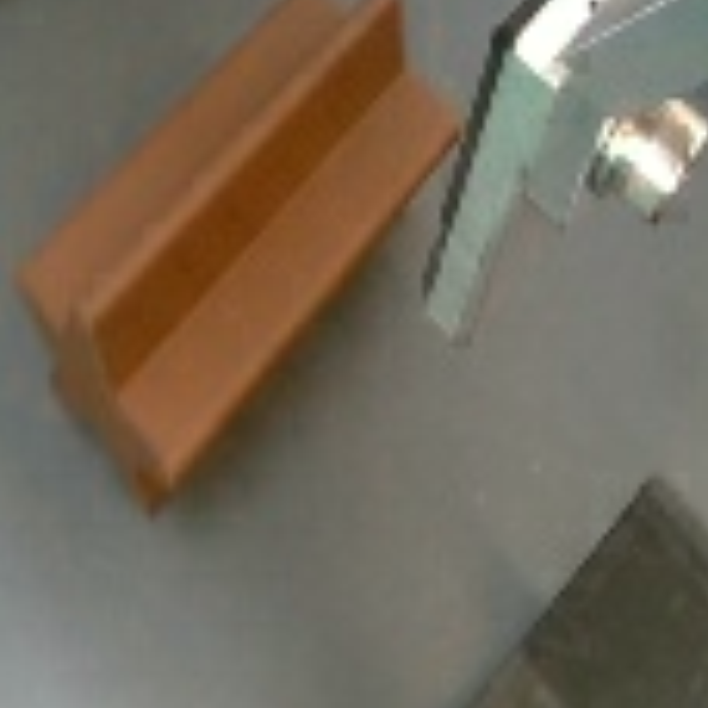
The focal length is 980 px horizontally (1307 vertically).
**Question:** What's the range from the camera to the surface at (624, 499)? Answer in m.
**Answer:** roughly 0.25 metres

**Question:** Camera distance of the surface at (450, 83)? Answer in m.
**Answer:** roughly 0.29 metres

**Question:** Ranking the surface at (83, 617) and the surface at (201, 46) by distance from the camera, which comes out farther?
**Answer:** the surface at (201, 46)

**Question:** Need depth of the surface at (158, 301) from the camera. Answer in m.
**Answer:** roughly 0.20 metres

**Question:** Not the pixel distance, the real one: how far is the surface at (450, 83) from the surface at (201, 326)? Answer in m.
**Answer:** roughly 0.12 metres

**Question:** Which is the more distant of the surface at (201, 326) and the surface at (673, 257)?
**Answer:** the surface at (673, 257)

